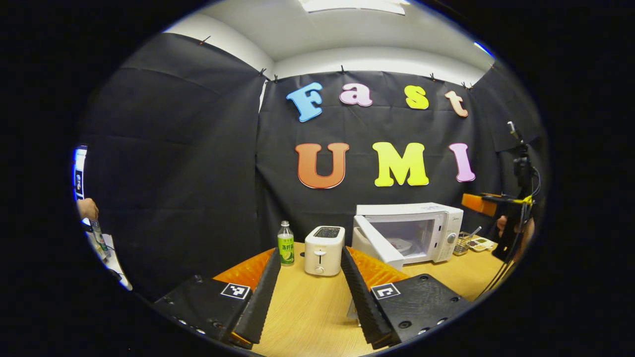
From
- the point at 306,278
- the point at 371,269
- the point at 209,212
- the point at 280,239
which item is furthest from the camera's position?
the point at 209,212

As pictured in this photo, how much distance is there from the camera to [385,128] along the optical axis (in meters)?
0.83

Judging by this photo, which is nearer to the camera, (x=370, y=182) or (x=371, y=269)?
(x=371, y=269)

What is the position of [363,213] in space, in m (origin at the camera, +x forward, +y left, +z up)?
(0.504, -0.163, -0.125)

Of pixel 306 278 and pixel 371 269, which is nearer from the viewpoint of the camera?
pixel 371 269

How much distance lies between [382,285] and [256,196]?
94.5 cm

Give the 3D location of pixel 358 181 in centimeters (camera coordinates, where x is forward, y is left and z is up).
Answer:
(84.1, -23.8, -0.4)

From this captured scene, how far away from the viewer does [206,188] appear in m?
0.66

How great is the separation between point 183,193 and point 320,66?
1.64 m

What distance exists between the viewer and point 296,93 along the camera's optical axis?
95.5 cm

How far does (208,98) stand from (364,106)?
94.1cm

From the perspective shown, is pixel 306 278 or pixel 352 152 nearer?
pixel 306 278

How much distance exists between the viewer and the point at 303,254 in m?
0.63

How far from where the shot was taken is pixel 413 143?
2.562 feet

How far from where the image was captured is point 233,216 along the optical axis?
77.3 centimetres

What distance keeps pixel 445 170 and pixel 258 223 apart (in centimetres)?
119.0

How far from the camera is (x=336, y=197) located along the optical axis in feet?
2.80

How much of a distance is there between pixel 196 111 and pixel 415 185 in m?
1.27

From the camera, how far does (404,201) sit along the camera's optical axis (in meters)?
0.76

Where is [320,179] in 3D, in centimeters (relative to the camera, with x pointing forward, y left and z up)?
(87.6, -2.8, 0.5)

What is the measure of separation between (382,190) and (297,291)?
691 millimetres

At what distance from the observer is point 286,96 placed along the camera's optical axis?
3.160ft

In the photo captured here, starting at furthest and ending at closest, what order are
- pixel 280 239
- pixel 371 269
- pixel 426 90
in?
pixel 426 90, pixel 280 239, pixel 371 269
